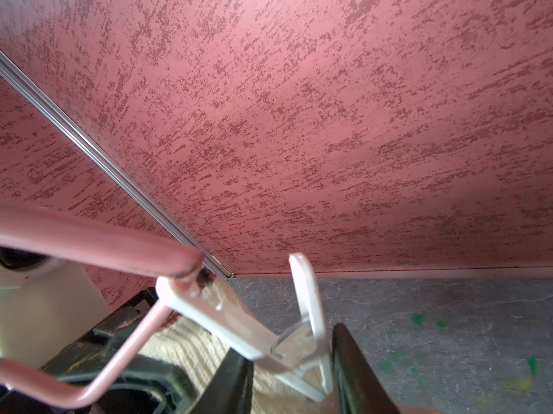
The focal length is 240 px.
Relative to the TCP, is the white clothespin at (251, 336) off to the right? Answer yes or no. -> no
The white clothespin at (251, 336) relative to the end effector axis, up/down, as seen from the wrist camera? (Unit: millimeters) -> That's 16 mm up, gripper frame.
Give me the depth of the white clothespin at (251, 336). (Unit: millimeters) -> Roughly 79 mm from the viewpoint.
